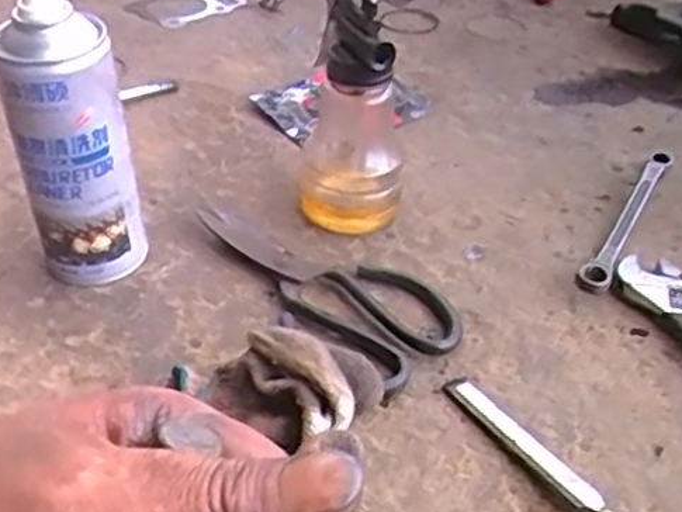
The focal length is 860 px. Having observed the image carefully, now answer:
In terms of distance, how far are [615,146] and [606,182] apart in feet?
0.230

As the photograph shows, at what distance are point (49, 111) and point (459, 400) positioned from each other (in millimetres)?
277

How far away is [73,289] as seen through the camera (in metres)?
0.545

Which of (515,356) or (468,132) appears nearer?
(515,356)

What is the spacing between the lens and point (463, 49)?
2.874 ft

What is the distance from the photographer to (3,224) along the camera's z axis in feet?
1.969

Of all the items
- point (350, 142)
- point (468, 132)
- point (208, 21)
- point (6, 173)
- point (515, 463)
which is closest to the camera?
point (515, 463)

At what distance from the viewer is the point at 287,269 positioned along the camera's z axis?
1.828 feet

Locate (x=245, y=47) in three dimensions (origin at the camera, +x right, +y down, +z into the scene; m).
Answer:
(-0.094, -0.204, 0.840)

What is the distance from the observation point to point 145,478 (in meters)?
0.187

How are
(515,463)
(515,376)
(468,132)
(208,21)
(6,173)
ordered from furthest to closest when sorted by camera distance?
(208,21)
(468,132)
(6,173)
(515,376)
(515,463)

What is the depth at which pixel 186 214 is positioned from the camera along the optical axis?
0.608 m

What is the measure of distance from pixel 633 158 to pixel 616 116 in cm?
8.3

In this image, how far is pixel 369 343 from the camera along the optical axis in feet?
1.666

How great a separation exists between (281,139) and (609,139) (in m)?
0.285

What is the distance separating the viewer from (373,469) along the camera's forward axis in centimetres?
44.5

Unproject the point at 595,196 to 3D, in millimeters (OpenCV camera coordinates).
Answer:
(195, -46, 660)

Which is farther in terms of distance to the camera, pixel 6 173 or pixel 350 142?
pixel 6 173

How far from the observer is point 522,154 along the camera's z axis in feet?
2.371

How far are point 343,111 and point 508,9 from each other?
51.8 cm

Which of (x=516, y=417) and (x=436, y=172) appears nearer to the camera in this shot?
(x=516, y=417)

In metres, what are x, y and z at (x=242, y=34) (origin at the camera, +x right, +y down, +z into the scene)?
(-0.099, -0.222, 0.860)

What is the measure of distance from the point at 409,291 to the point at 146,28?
1.514 ft
